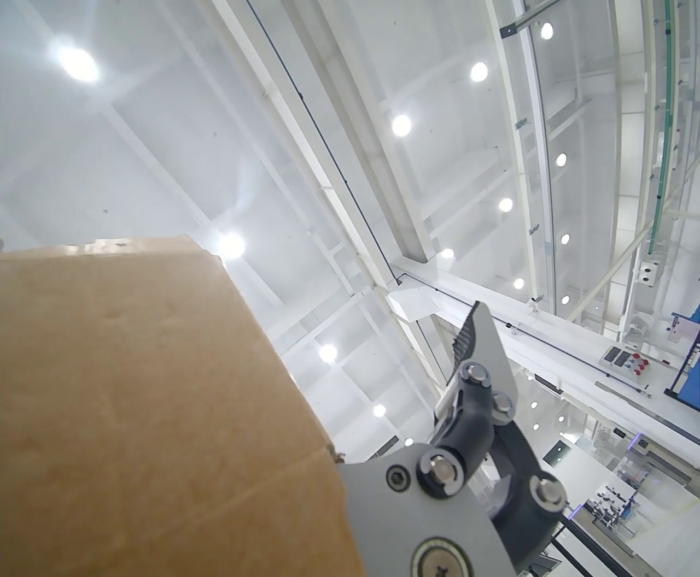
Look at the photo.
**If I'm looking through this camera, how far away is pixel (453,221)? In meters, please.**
Around 7.188 m.

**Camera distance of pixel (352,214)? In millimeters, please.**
Around 5207 mm.

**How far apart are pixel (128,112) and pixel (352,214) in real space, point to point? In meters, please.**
Around 4.765 m.

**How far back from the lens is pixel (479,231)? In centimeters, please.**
Around 760.6 cm.

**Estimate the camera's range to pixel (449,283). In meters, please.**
Around 5.040 m.

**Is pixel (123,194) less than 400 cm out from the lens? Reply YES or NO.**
NO.

